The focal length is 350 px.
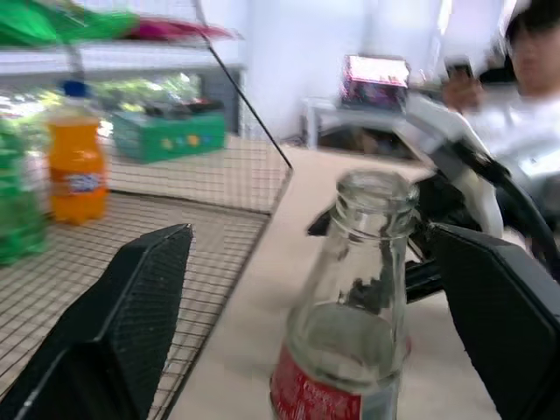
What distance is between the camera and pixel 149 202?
0.469 metres

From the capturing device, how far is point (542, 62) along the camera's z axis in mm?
846

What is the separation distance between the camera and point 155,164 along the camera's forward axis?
1.983 ft

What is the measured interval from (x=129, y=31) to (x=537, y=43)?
3.245 ft

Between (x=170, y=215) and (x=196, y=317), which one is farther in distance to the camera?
(x=170, y=215)

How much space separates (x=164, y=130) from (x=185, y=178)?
0.110 meters

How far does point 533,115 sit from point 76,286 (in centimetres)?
107.5

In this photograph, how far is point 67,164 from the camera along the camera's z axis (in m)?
0.368

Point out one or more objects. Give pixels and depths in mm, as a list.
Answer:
- person (524, 96): 896 mm

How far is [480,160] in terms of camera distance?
0.165 meters

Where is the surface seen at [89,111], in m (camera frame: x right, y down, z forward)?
(-0.209, -0.109, 0.375)

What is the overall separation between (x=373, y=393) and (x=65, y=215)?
391mm

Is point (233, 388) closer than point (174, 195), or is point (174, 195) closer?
point (233, 388)

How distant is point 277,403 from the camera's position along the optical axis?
17.3 cm

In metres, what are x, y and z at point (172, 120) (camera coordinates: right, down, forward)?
(-0.193, -0.162, 0.617)

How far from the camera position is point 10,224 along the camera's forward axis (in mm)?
309

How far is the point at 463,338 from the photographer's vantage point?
0.271 ft

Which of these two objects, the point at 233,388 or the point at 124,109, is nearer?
the point at 233,388
